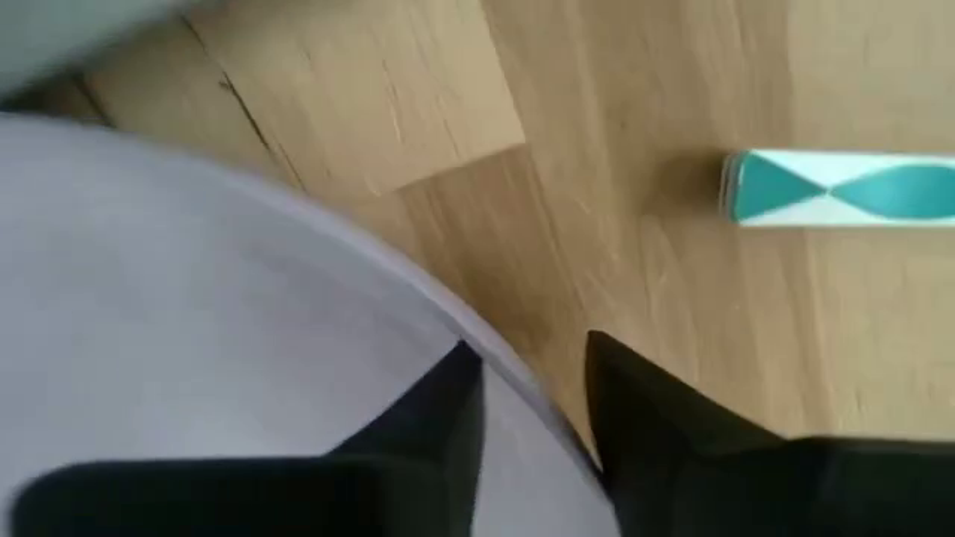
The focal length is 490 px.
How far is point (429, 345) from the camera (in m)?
0.117
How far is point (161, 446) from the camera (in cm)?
14.2
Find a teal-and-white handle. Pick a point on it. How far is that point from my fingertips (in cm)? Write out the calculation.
Where the fingertips would meet: at (533, 354), depth ~ 10.9 cm
Teal-and-white handle: at (787, 187), depth ~ 9.3 cm
Forward = object depth - fingertip depth = 9.3 - 10.9 = -1.6 cm
Right of the fingertips ~ 4.8 cm
Down from the fingertips ~ -3.5 cm
Distance = sqrt(forward**2 + right**2 + down**2) = sqrt((-1.6)**2 + 4.8**2 + (-3.5)**2) = 6.2 cm
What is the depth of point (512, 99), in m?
0.100
